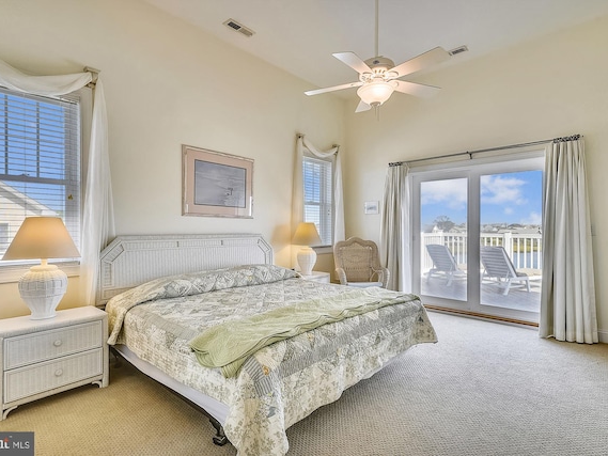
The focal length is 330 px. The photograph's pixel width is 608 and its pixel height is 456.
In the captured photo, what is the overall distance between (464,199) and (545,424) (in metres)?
3.10

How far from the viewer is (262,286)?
11.0ft

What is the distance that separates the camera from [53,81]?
8.60 feet

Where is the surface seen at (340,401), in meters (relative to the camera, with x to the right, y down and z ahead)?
(0.25, 1.21, 2.31)

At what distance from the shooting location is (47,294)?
7.57 ft

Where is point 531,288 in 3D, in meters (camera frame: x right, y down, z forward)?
(2.84, 0.76, 4.13)

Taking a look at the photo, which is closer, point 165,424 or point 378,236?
point 165,424

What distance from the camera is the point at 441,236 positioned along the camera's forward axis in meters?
4.79

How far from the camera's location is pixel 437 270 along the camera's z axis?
4834mm

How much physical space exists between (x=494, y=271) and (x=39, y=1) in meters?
5.49

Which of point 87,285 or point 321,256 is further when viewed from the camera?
point 321,256

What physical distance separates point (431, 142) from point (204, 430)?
442cm

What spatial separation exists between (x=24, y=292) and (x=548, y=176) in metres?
5.02

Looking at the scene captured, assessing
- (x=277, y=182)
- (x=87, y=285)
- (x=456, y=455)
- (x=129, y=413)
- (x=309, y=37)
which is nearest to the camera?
(x=456, y=455)

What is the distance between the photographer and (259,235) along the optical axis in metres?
4.29

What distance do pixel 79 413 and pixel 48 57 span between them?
9.06ft

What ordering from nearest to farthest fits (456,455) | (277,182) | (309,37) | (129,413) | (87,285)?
(456,455)
(129,413)
(87,285)
(309,37)
(277,182)

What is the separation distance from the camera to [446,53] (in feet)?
7.39

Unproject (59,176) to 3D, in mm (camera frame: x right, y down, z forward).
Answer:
(-2053, -430, 2751)

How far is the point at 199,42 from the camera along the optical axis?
368cm

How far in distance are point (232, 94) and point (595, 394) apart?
14.6 ft

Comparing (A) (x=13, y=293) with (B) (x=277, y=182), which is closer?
(A) (x=13, y=293)

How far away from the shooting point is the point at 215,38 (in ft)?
12.6
